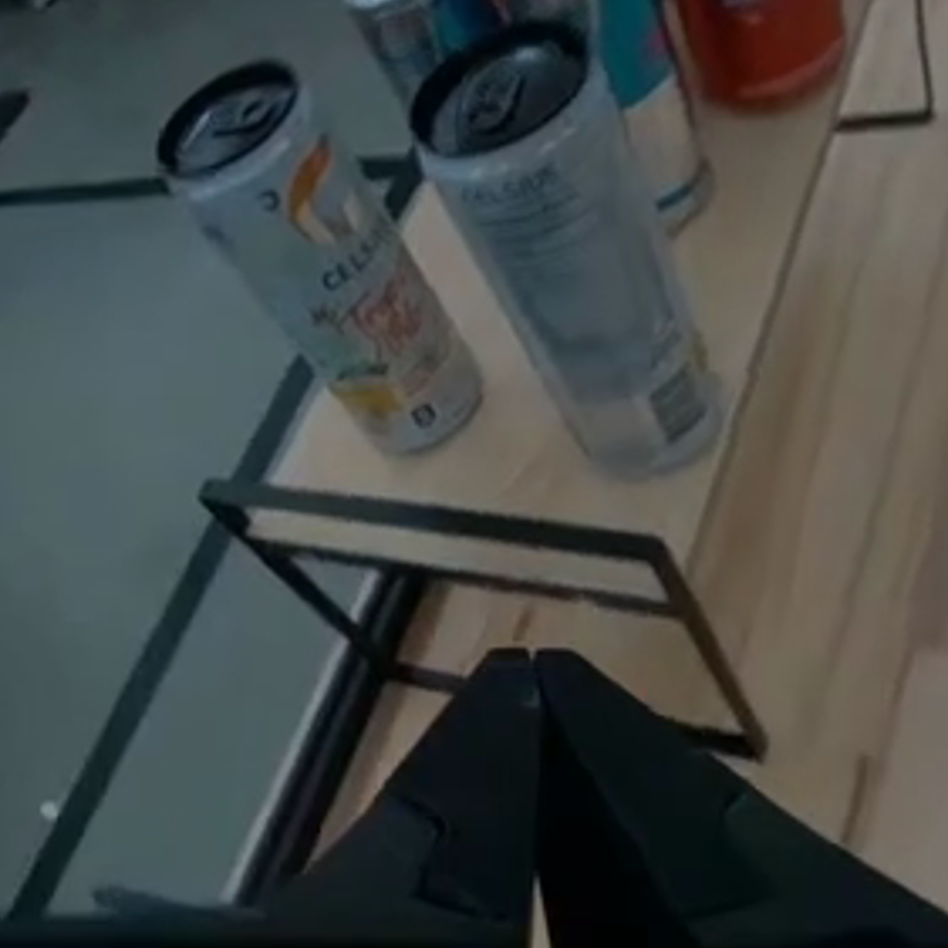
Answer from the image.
Would the centre of the photo get closer to the silver can located at (x=264, y=173) if the silver can located at (x=264, y=173) were nudged slightly rightward? Answer in JSON.
=> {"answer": "yes"}
If you stood in front of the camera, facing it, which way, right or left, would you turn your head to look straight at the silver can located at (x=264, y=173)? Answer in JSON.
=> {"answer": "right"}
